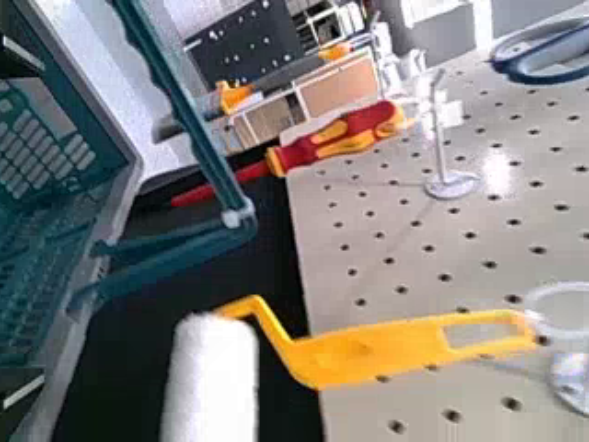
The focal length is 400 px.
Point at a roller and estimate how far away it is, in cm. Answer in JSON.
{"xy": [208, 415], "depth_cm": 16.8}
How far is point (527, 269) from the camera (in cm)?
24.7
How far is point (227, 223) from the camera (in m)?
0.218
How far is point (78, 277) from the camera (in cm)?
25.9
